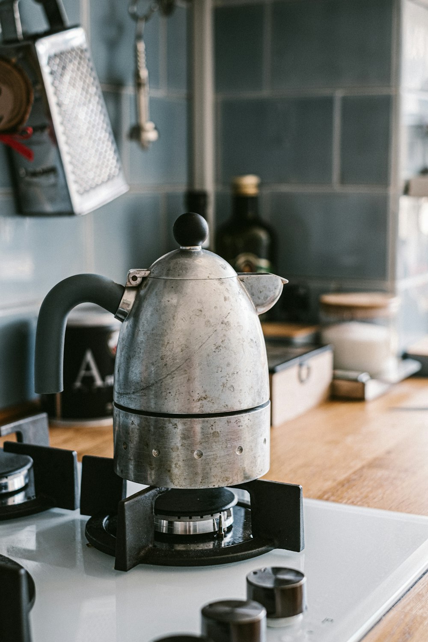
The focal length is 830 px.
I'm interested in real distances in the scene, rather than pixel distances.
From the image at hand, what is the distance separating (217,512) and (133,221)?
0.89 meters

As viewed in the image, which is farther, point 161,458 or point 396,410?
point 396,410

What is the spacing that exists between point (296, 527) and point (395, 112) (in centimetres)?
101

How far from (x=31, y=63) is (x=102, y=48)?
1.00 feet

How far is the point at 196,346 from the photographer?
2.14ft

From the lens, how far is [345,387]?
1380 mm

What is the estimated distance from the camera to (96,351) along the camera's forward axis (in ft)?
3.82

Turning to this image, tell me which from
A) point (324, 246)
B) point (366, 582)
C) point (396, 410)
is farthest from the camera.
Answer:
point (324, 246)

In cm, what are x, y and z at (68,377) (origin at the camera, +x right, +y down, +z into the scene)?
(-20, 8, 118)

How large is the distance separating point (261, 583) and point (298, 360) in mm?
732

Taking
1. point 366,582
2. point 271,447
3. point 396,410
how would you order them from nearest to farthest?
point 366,582 < point 271,447 < point 396,410

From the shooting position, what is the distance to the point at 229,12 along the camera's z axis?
5.30 ft

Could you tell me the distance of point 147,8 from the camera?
149cm

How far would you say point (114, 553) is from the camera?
663 millimetres

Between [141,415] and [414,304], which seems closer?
[141,415]

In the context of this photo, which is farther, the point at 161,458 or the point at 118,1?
the point at 118,1

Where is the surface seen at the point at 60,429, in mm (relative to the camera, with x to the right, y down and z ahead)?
(-215, 152, 1165)

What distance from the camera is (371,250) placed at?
1542mm

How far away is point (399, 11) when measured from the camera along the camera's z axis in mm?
1461

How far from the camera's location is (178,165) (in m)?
1.63

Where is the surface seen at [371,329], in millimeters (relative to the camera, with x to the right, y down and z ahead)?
(272, 15, 1444)

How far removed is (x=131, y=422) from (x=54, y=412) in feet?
1.80

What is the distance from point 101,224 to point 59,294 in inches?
28.8
